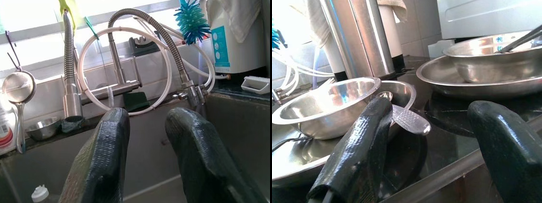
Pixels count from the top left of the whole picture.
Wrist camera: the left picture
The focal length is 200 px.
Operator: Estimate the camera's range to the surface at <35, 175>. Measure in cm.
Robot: That's 44.6 centimetres.
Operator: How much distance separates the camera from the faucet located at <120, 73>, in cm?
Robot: Maybe 48.9 centimetres.
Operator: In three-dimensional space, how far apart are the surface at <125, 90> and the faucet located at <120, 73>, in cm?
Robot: About 4.6 centimetres.
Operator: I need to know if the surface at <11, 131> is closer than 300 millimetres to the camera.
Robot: No
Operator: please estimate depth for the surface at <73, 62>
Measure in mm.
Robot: That's 288 millimetres.
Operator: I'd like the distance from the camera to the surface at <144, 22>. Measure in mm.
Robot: Roughly 528 millimetres.
